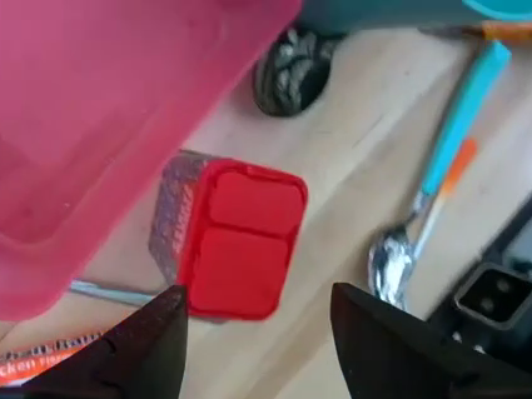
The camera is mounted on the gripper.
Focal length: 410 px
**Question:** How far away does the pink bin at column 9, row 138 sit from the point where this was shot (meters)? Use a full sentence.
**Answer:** From the lens, the pink bin at column 9, row 138 is about 0.199 meters away.

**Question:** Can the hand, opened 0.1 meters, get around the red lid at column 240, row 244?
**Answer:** yes

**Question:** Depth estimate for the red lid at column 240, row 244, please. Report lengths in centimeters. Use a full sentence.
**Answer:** Looking through the camera, the red lid at column 240, row 244 is about 16.4 centimeters away.

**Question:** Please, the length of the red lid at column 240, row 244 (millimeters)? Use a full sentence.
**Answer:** The overall length of the red lid at column 240, row 244 works out to 63 millimeters.

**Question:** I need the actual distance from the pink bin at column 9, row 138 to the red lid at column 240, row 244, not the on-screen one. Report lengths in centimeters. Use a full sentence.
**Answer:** The distance from the pink bin at column 9, row 138 to the red lid at column 240, row 244 is 12.9 centimeters.

